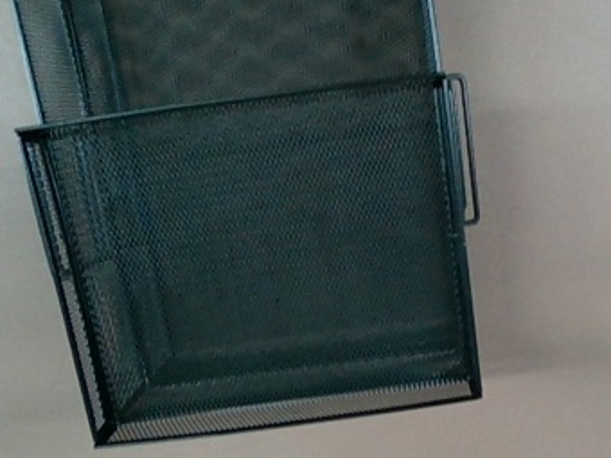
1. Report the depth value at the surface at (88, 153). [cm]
46.3
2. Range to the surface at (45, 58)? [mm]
459
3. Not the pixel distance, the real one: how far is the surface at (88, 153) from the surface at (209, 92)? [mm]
129
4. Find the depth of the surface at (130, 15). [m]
0.557
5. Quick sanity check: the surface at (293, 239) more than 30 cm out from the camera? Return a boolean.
True
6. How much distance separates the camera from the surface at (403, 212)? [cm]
50.3
